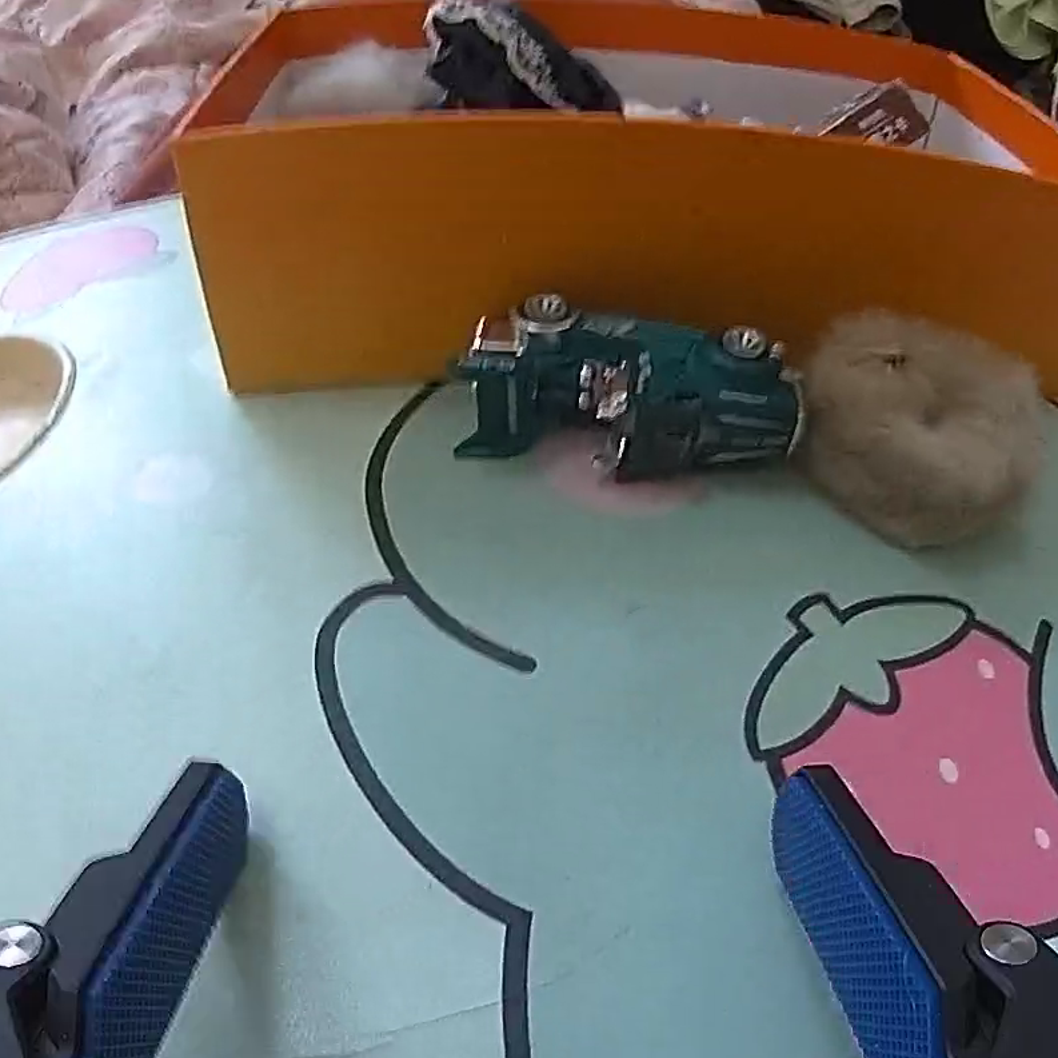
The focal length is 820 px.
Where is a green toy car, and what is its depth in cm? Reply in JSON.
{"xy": [631, 395], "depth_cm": 15.4}
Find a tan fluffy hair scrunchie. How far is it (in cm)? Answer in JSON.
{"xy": [925, 442], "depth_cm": 14.3}
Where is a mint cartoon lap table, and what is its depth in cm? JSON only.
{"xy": [44, 682], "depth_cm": 13.5}
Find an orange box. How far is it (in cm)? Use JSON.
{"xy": [645, 255], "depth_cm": 16.2}
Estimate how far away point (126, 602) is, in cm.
14.8
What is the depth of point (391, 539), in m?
0.159
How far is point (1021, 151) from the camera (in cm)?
20.1
